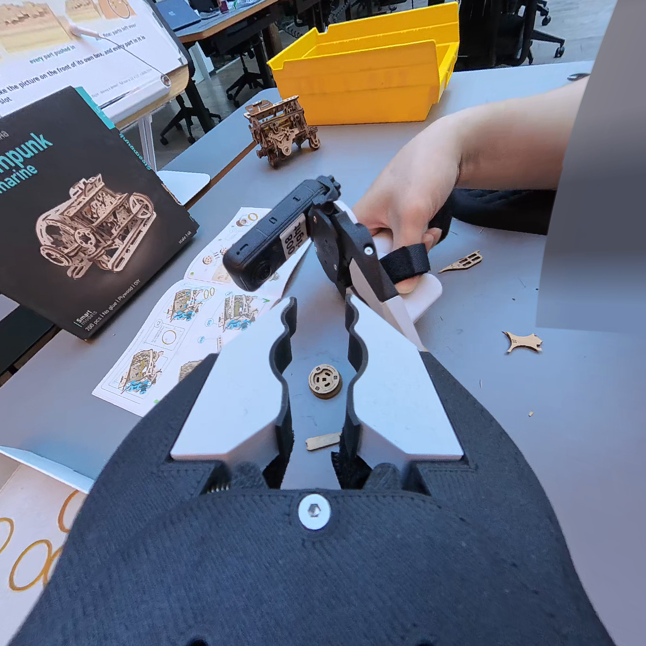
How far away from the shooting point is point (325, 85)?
47.0 cm

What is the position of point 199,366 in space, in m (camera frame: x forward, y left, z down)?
(0.089, 0.041, 0.014)

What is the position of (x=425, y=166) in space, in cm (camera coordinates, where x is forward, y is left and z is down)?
(19.9, -7.5, -11.5)

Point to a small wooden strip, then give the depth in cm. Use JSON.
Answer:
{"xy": [323, 441], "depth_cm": 20.2}

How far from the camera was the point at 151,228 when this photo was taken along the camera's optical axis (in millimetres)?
333

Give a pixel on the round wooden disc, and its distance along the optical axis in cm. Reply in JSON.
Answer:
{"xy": [325, 381], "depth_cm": 22.6}

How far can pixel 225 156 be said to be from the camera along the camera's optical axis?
1.760 ft

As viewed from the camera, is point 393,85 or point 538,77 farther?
point 538,77

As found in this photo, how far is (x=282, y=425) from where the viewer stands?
2.81 inches

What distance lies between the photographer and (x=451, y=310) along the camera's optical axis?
249 mm

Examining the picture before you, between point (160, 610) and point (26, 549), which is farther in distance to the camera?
point (26, 549)

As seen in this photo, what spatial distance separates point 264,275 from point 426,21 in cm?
63.3

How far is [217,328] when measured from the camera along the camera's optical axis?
28.1cm

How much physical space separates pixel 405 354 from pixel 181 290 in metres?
0.305

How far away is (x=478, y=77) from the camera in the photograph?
531 mm

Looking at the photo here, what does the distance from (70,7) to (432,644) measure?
0.563m

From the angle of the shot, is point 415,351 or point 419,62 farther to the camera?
point 419,62

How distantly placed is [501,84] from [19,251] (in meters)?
0.746

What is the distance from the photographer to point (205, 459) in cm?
6.3
